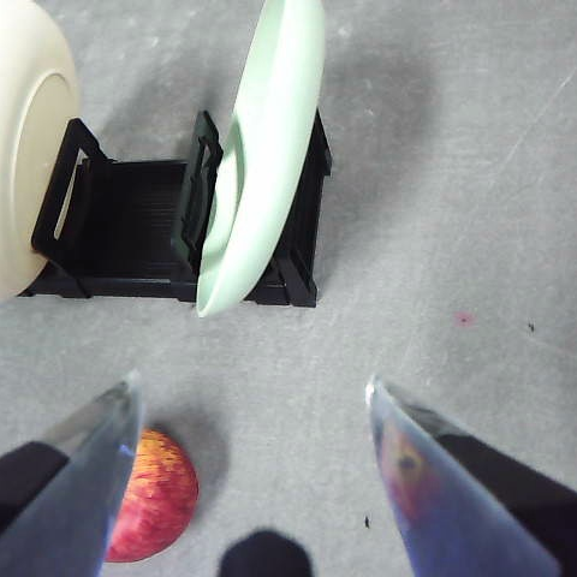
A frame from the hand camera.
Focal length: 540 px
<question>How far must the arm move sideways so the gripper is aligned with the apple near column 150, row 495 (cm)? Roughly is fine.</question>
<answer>left by 5</answer>
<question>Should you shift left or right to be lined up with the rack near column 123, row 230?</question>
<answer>left</answer>
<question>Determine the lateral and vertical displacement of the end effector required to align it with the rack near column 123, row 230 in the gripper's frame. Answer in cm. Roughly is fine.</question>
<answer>left by 11 and down by 4</answer>
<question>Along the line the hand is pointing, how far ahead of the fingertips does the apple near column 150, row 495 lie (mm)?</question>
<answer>109</answer>
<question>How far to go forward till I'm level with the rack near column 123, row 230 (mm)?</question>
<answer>303</answer>
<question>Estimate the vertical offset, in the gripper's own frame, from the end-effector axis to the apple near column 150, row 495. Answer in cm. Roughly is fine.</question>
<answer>down by 13</answer>
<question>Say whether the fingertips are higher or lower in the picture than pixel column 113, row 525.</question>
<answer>higher</answer>
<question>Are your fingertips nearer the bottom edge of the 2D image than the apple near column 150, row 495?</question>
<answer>no</answer>
